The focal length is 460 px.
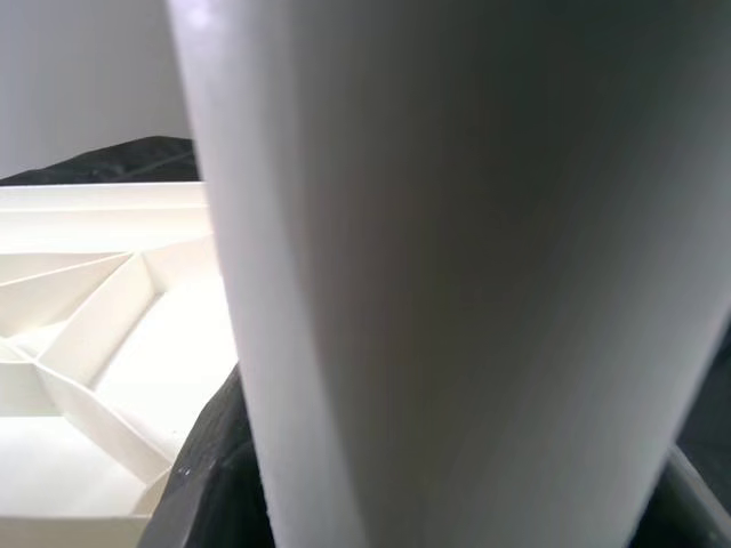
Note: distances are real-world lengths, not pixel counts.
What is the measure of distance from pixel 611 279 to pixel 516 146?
1.9cm

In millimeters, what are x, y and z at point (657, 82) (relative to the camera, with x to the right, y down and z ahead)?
(26, -16, 41)

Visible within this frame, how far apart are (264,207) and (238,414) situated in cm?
3.2

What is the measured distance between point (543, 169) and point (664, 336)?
31mm

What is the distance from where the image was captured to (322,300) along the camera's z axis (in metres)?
0.05

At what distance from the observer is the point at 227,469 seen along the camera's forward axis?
5.9 cm

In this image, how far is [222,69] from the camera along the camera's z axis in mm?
47

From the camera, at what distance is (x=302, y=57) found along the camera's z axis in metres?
0.04

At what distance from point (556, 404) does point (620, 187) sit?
0.084 feet

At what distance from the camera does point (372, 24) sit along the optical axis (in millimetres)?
38

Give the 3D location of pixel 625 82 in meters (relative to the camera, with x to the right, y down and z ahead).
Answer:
(0.023, -0.016, 0.040)

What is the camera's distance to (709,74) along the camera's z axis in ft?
0.14

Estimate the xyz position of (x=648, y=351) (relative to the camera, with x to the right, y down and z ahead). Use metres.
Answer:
(0.034, 0.010, 0.056)

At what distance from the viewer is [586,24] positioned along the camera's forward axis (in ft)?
0.12

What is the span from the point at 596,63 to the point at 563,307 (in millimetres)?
23

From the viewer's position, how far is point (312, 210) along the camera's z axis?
0.05 metres

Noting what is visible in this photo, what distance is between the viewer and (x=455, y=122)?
4.0 centimetres
